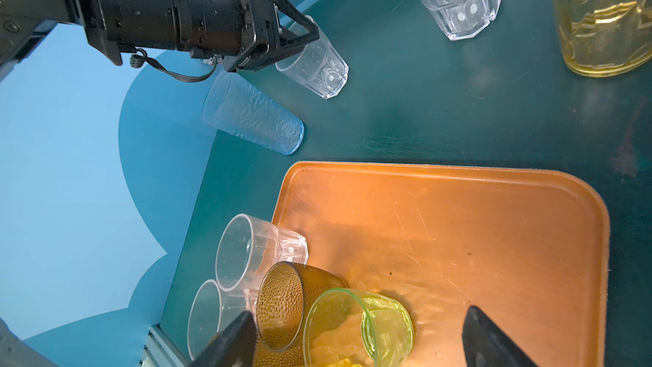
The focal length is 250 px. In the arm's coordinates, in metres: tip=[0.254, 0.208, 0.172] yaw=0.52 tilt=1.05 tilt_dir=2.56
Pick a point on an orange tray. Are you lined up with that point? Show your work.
Orange tray: pixel (447, 238)
Going straight down, the gripper lands at: (465, 307)
Error right in the picture ≈ -0.006 m
Error up in the picture ≈ 0.055 m
Picture right, in the arm's axes = (cos(yaw), sin(yaw)) = (cos(0.52), sin(0.52)) = (0.868, 0.497)
Picture up, in the arm's axes = (-sin(yaw), cos(yaw)) = (-0.497, 0.868)
Move = error right × picture right + error up × picture up = -0.006 × (0.868, 0.497) + 0.055 × (-0.497, 0.868) = (-0.033, 0.045) m
New position = tip + move = (0.254, 0.208) + (-0.033, 0.045) = (0.221, 0.253) m
Length of the move = √((-0.033)² + 0.045²) = 0.056 m
Lined up (within 0.02 m)? 0.056 ≥ 0.02, so no
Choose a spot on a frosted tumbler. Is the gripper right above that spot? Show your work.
Frosted tumbler: pixel (240, 110)
Going straight down, the gripper lands at: (465, 307)
Error right in the picture ≈ -0.226 m
Error up in the picture ≈ 0.231 m
Picture right, in the arm's axes = (cos(yaw), sin(yaw)) = (cos(0.52), sin(0.52)) = (0.868, 0.497)
Picture up, in the arm's axes = (-sin(yaw), cos(yaw)) = (-0.497, 0.868)
Move = error right × picture right + error up × picture up = -0.226 × (0.868, 0.497) + 0.231 × (-0.497, 0.868) = (-0.311, 0.088) m
New position = tip + move = (0.254, 0.208) + (-0.311, 0.088) = (-0.057, 0.296) m
Length of the move = √((-0.311)² + 0.088²) = 0.323 m
Lined up (within 0.02 m)? 0.323 ≥ 0.02, so no
